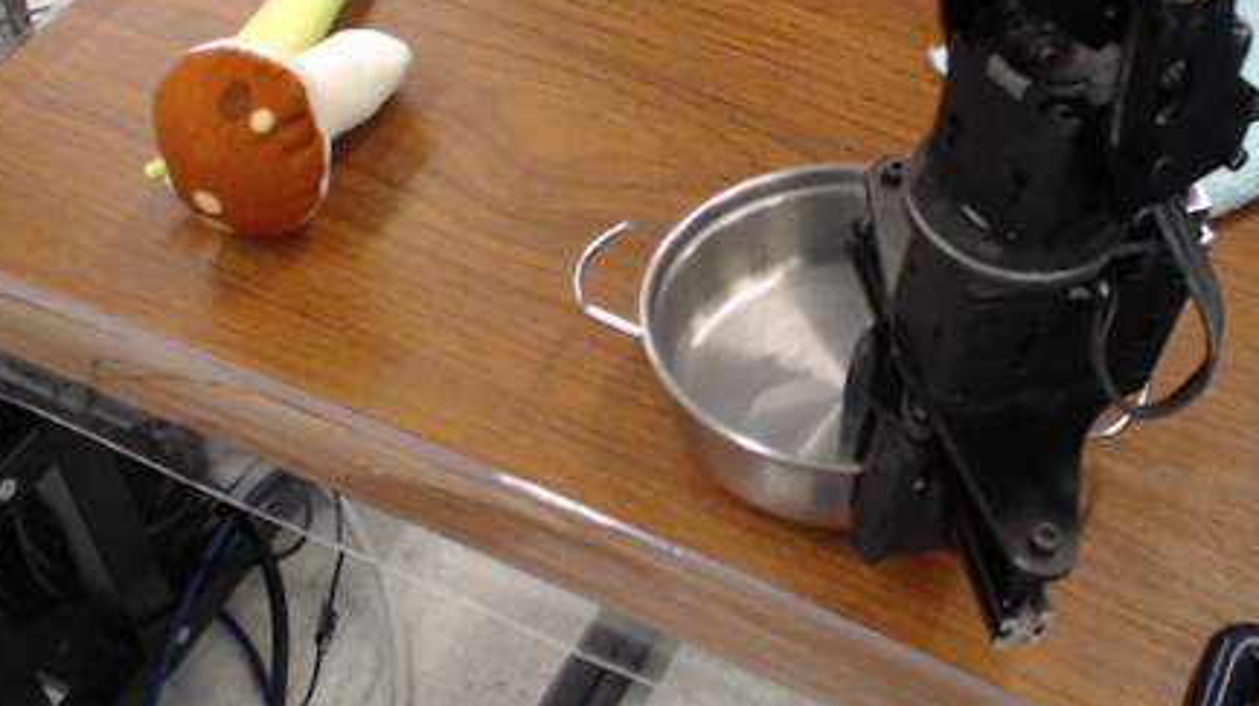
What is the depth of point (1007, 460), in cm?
32.7
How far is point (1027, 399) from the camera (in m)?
0.337
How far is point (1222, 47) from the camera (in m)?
0.274
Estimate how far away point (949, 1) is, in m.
0.296
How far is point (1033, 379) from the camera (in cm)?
33.3
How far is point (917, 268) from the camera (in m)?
0.335
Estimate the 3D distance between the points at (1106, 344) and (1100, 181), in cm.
5.4
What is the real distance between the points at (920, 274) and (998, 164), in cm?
4.5
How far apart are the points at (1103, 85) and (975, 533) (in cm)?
10.0
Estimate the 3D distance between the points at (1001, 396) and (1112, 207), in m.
0.059
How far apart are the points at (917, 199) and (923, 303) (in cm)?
3.3
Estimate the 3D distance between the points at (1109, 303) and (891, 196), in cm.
6.4
